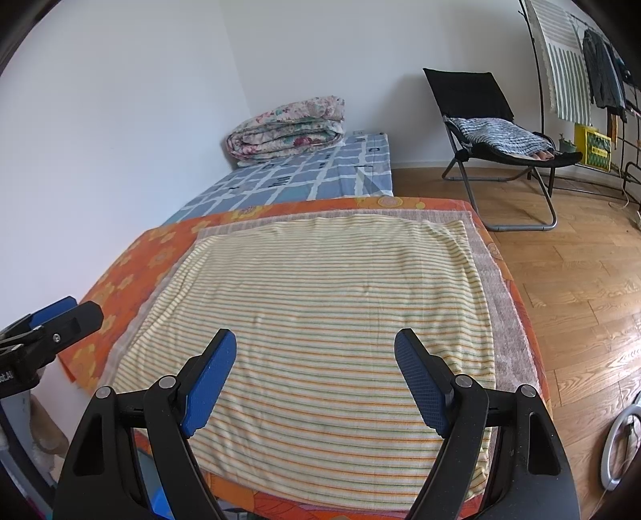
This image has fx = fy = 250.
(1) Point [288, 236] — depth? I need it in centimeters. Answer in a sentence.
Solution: The estimated depth of point [288, 236] from the camera is 48.7 cm.
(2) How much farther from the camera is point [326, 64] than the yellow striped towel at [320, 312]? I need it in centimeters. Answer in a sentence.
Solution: The distance from the camera to point [326, 64] exceeds that to the yellow striped towel at [320, 312] by 97.6 cm.
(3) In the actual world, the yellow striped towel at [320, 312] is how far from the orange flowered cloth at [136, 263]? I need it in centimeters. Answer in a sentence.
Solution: distance from the yellow striped towel at [320, 312] to the orange flowered cloth at [136, 263] is roughly 66.0 cm
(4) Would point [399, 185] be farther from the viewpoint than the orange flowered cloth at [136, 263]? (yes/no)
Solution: Yes
